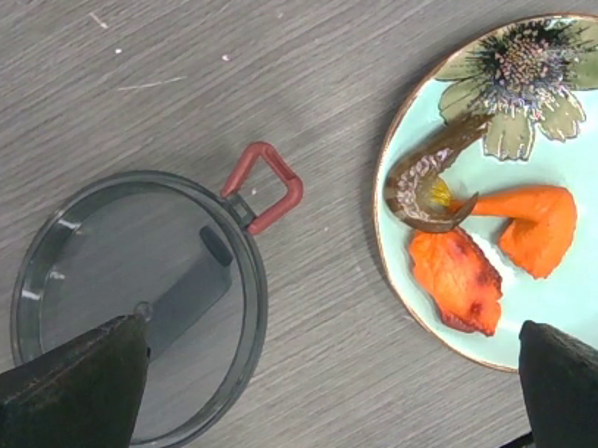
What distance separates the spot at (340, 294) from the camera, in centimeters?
~37.2 centimeters
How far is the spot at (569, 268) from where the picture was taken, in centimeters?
~36.1 centimeters
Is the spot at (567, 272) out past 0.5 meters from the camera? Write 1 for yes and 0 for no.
0
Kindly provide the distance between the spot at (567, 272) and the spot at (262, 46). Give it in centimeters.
~21.6 centimeters
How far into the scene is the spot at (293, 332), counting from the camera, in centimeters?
~37.6 centimeters
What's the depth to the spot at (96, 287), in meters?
~0.368 meters
